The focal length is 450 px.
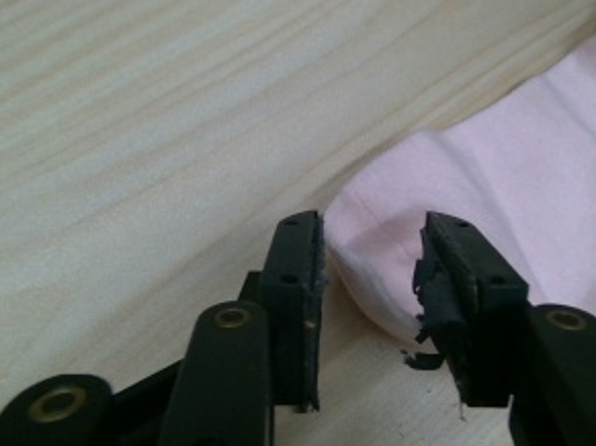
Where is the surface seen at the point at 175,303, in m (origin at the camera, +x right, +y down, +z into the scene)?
(-0.032, 0.022, 0.121)

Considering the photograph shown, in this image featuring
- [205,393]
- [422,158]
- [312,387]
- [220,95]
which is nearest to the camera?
[205,393]

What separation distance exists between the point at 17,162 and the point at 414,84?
0.390 ft

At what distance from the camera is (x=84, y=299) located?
0.120m

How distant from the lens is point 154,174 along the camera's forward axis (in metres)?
0.129

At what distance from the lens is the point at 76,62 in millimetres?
136

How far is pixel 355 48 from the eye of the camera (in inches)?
5.67

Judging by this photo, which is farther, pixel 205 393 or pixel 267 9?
pixel 267 9

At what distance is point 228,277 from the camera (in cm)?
12.4

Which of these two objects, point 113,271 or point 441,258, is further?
point 113,271

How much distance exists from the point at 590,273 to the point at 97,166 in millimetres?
140

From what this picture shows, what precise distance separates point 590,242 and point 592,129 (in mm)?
42

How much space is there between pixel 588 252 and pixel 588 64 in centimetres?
7.2

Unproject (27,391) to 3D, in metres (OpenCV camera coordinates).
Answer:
(-0.036, 0.023, 0.062)

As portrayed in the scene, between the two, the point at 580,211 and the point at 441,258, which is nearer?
the point at 441,258

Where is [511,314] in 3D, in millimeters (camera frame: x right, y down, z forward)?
(35, 15, 70)

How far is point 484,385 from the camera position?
0.240ft

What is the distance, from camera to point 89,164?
12.9cm

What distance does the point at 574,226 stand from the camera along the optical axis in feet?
0.411

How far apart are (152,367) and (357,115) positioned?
9.3 cm

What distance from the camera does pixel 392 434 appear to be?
0.381ft

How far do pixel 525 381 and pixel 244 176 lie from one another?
90mm

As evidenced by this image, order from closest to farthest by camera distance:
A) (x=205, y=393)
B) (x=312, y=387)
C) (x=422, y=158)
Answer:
(x=205, y=393) < (x=312, y=387) < (x=422, y=158)
